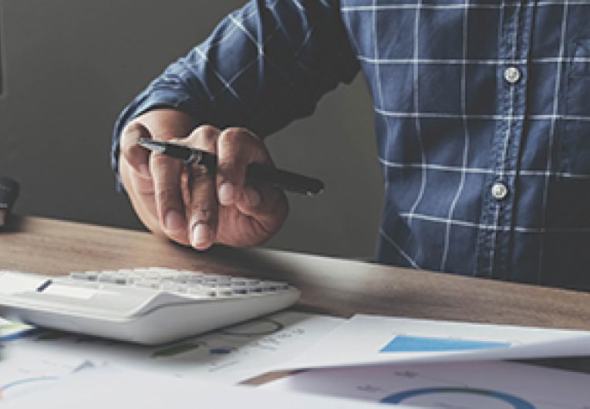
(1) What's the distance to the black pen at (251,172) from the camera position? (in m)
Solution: 0.763 m
